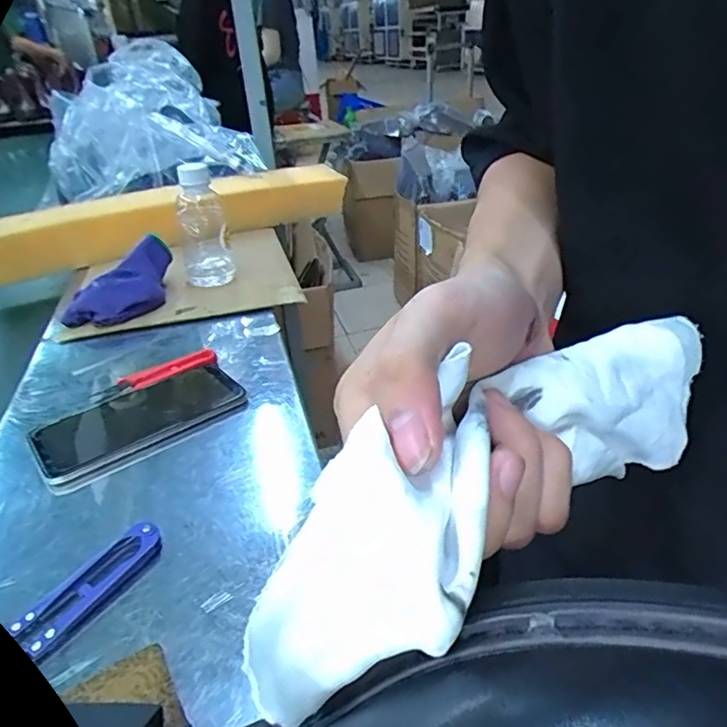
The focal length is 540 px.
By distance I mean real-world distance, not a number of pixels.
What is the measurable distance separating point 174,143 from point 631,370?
89.7cm

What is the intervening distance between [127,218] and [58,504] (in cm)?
48.3

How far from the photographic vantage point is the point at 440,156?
83.19 inches

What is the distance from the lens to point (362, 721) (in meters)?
0.116

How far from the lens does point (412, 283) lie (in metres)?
1.946

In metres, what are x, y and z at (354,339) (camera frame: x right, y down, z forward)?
(-0.036, -0.091, 2.093)

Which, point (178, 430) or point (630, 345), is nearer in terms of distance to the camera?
point (630, 345)

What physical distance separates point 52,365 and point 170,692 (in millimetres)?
355

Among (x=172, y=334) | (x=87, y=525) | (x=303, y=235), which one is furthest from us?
(x=303, y=235)

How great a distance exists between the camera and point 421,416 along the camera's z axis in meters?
0.144

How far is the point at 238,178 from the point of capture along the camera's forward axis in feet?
2.661

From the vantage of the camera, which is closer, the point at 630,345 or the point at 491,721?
the point at 491,721

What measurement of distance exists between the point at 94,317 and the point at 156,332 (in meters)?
0.064

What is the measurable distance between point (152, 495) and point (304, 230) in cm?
106.4

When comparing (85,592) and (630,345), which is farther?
(85,592)

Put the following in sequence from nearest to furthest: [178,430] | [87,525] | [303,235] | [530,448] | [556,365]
[530,448] → [556,365] → [87,525] → [178,430] → [303,235]

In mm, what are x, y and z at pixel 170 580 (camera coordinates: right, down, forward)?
(-103, 115, 290)

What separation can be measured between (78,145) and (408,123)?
5.885ft

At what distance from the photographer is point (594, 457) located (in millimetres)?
198

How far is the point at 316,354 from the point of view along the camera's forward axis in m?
1.311

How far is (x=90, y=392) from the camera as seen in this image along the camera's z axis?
455 millimetres

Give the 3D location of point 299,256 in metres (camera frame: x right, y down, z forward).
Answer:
(-0.159, -0.263, 1.346)

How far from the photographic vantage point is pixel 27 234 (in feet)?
2.208
